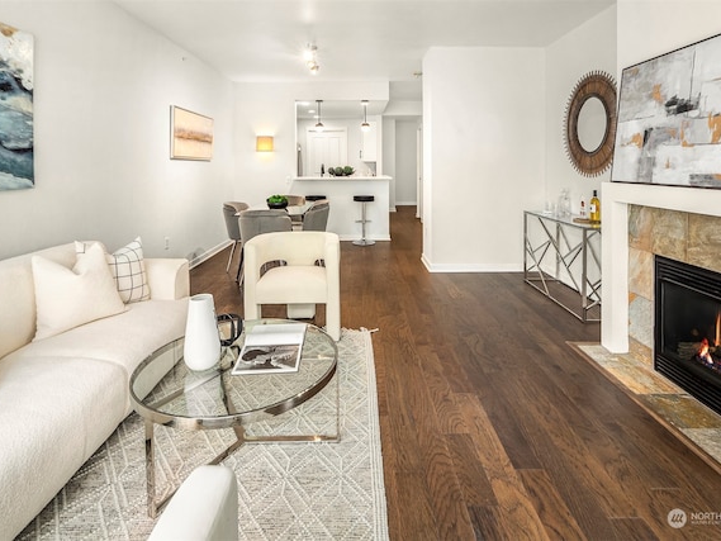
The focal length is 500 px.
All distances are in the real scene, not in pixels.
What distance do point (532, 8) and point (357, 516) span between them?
428 cm

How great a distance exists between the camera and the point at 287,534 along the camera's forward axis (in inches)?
65.0

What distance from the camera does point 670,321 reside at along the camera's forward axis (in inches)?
110

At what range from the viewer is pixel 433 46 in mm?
5590

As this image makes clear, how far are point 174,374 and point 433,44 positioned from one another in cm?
491

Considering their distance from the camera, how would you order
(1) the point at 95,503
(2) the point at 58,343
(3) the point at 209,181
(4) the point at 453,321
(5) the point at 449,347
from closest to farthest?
(1) the point at 95,503 < (2) the point at 58,343 < (5) the point at 449,347 < (4) the point at 453,321 < (3) the point at 209,181

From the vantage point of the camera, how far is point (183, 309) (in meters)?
2.92

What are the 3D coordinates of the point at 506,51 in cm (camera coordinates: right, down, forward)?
(164, -246, 562)

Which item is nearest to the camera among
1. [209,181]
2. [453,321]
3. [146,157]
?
[453,321]

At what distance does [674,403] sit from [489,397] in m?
0.91

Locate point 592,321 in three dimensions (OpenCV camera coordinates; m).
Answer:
(1.84, 0.40, 3.97)

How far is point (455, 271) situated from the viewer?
5.92m

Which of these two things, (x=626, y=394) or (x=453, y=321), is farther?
(x=453, y=321)

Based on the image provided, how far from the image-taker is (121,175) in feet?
14.1

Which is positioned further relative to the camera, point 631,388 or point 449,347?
point 449,347

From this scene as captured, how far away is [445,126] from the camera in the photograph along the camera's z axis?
5712 millimetres

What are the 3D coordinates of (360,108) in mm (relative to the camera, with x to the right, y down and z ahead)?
(0, -3260, 10016)

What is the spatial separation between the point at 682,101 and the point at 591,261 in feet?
7.93

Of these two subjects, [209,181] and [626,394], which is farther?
[209,181]

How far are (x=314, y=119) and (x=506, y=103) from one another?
730cm

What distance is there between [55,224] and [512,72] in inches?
191

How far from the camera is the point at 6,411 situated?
165cm

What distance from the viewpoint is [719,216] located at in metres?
2.27
